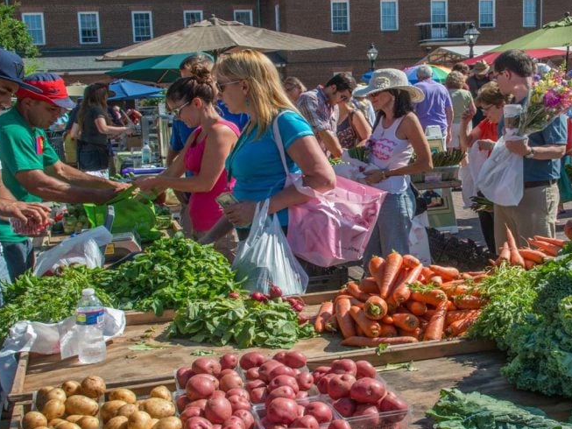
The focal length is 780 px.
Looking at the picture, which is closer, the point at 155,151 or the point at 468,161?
the point at 468,161

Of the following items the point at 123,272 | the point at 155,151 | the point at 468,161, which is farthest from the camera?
the point at 155,151

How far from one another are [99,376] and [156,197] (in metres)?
2.60

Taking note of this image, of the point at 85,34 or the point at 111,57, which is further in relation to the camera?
the point at 85,34

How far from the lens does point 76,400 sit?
259cm

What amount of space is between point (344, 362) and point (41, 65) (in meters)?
43.0

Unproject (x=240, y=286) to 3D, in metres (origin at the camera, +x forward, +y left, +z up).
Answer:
(3.95, 0.23, -0.36)

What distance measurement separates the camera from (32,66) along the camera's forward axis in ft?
73.1

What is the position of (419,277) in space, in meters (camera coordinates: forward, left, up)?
(3.91, -0.67, -0.32)

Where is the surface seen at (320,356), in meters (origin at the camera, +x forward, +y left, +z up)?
(3.12, -0.14, -0.57)

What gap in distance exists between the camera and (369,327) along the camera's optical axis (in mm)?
3458

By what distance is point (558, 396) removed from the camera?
270 centimetres

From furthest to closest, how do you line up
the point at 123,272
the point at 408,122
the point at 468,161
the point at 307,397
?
the point at 468,161
the point at 408,122
the point at 123,272
the point at 307,397

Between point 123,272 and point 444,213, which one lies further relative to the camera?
point 444,213

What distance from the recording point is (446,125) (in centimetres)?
1020

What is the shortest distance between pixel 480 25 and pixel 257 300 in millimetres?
46829

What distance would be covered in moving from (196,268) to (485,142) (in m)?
2.68

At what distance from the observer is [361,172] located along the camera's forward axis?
5.95 meters

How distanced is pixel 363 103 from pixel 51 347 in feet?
27.1

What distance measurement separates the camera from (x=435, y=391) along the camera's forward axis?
9.31 ft

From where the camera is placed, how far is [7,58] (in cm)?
354

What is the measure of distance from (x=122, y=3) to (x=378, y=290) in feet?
153

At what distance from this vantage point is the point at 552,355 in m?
2.58
